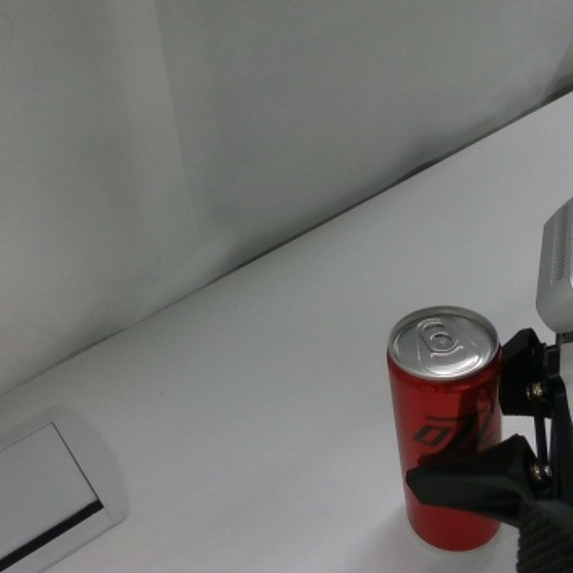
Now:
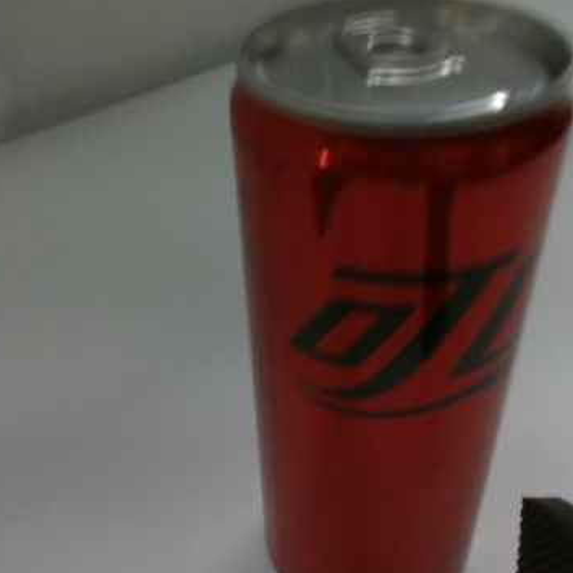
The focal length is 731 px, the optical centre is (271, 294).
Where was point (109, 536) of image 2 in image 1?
[373, 472]
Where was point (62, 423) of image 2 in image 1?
[342, 422]
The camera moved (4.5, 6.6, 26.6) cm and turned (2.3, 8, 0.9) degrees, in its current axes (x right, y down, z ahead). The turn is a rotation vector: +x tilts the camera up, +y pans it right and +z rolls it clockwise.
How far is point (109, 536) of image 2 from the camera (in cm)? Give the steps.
In image 1: (373, 472)
Lens distortion: small
With the camera's turn undone = (373, 472) rotated by (-2.3, -8, -0.9) degrees = (274, 501)
Disparity in x = 274 - 109 = 165 px
Pixels from centre = 274 - 271 = 3 px
Depth = (focal length * move right - pixels from centre * move ahead) / disparity = (731 * 4.5 - 3 * 26.6) / 165 = (3289.5 - 79.8) / 165 = 3209.7 / 165 = 19.5 cm
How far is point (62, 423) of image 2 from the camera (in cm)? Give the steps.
In image 1: (342, 422)
Lens distortion: small
With the camera's turn undone = (342, 422) rotated by (-2.3, -8, -0.9) degrees = (242, 452)
Disparity in x = 242 - 62 = 180 px
Pixels from centre = 242 - 271 = -29 px
Depth = (focal length * move right - pixels from centre * move ahead) / disparity = (731 * 4.5 - (-29) * 26.6) / 180 = (3289.5 - (-771.4)) / 180 = 4060.9 / 180 = 22.6 cm
